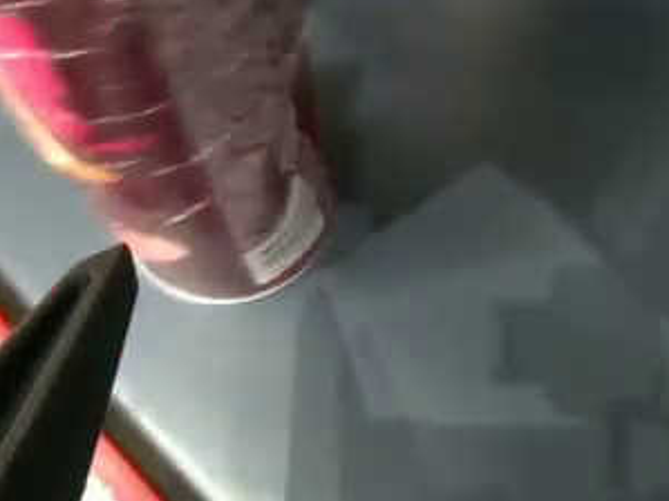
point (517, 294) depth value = 24 cm
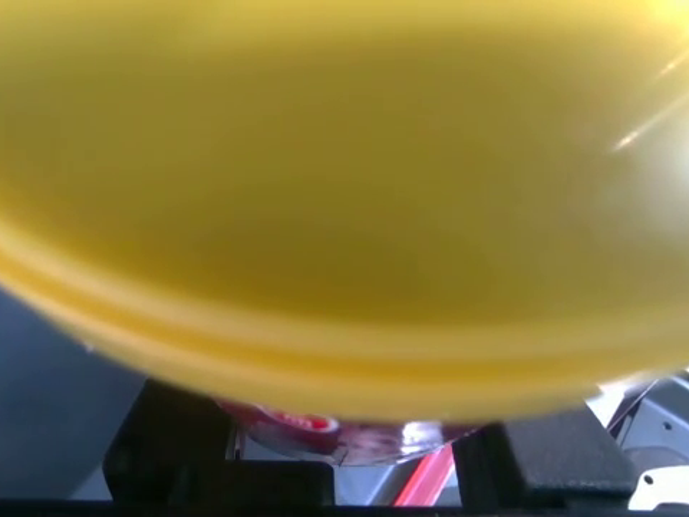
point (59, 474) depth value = 25 cm
